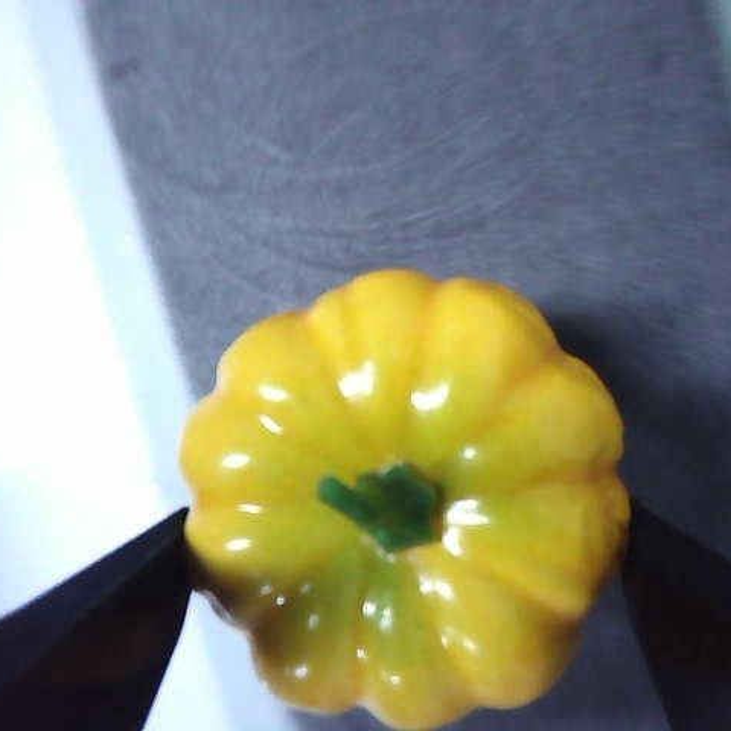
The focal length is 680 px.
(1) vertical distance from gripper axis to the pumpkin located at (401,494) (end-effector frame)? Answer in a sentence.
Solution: The pumpkin located at (401,494) is 2.3 cm up.
